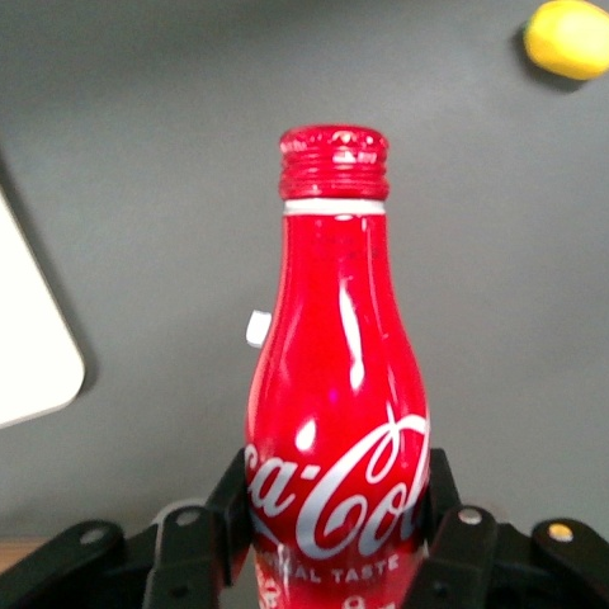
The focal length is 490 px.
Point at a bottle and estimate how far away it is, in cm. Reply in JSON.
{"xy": [336, 425], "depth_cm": 11.1}
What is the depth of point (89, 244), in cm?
42.3
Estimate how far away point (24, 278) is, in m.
0.421
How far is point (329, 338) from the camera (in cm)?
11.4
